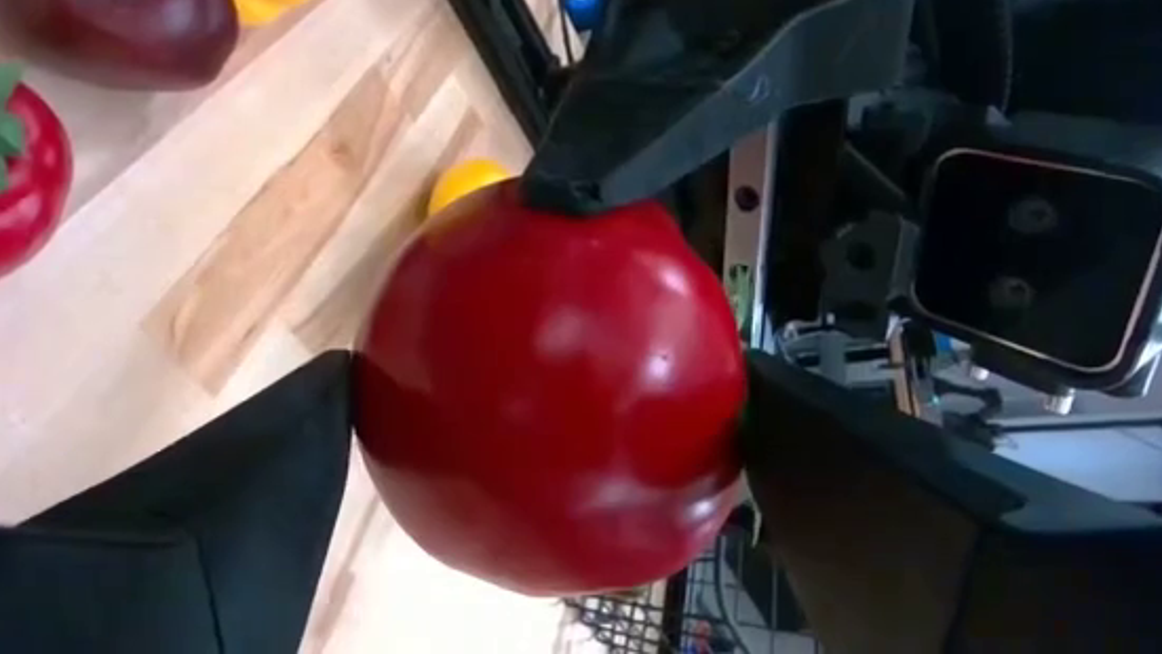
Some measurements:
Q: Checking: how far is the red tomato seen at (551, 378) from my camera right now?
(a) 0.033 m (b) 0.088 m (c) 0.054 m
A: (b)
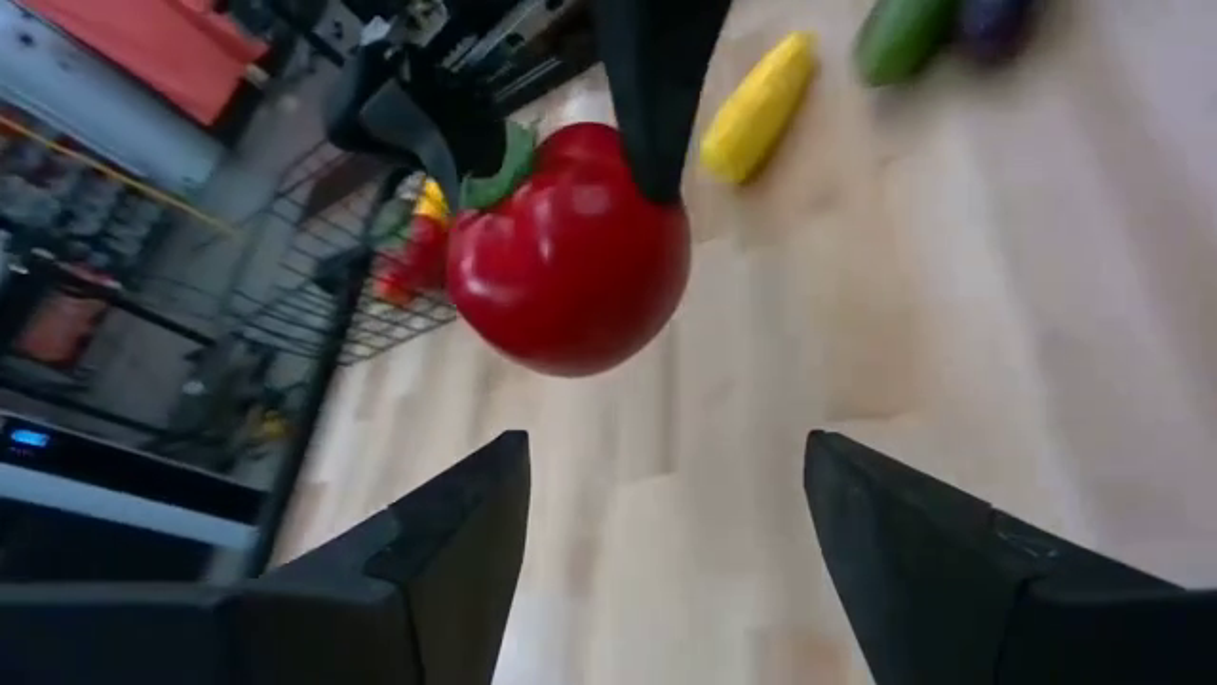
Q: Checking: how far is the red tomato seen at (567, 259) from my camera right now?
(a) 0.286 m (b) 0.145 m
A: (b)
